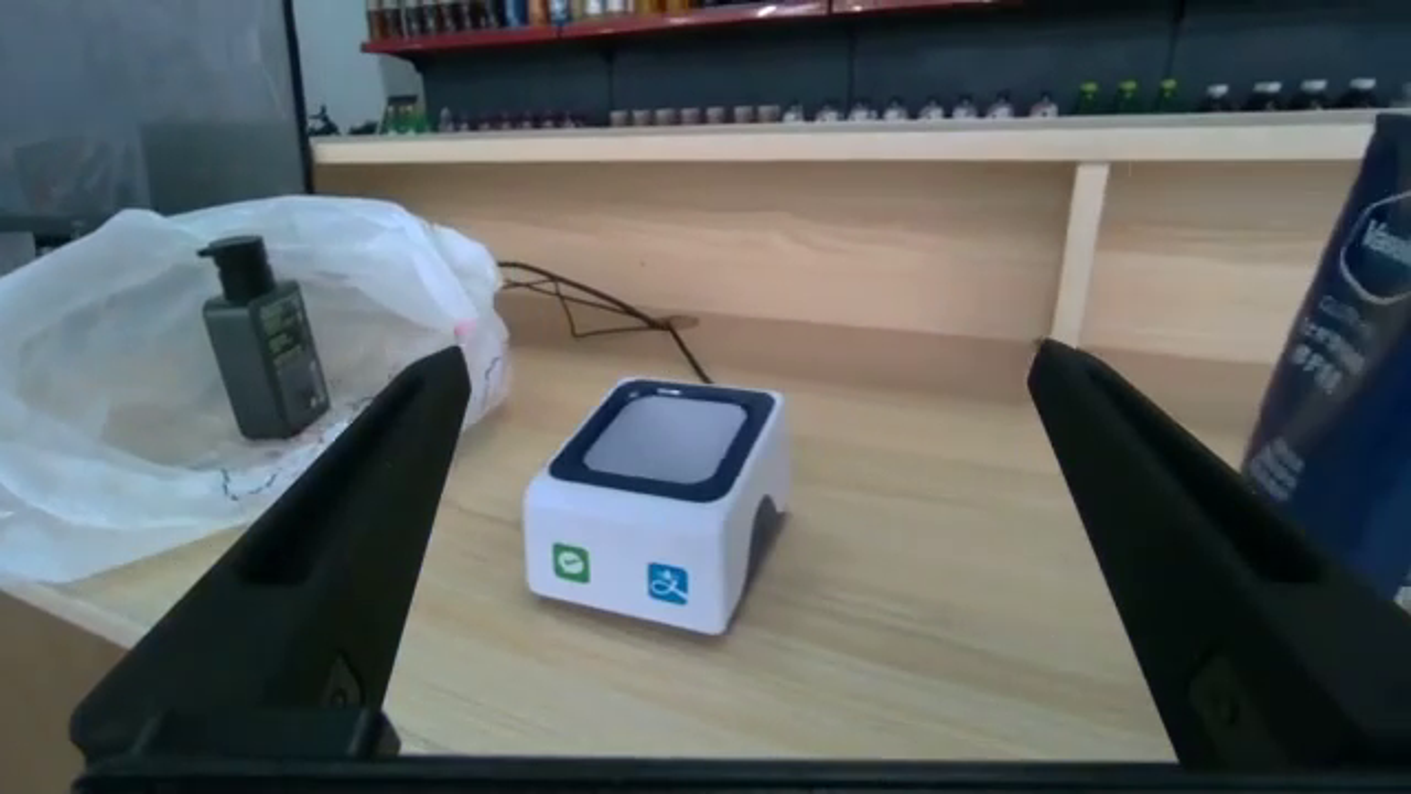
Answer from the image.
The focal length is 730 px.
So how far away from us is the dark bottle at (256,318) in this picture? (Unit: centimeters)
48.0 cm
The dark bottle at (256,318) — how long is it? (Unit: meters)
0.138 m
